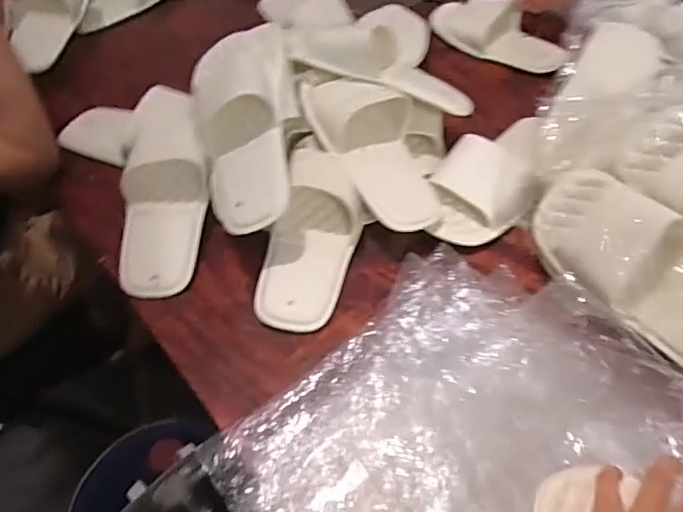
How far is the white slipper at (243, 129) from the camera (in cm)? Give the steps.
Edge pixels: (231, 34), (268, 225)
Physical size parallel to the image plane ≈ 21.4 cm
Apparent size = sqrt((268 - 231)^2 + (225 - 34)^2) = 195 px
Focal length ≈ 550 px
Depth = focal length * physical size / apparent size = 550 * 21.4 / 195 = 60.4 cm
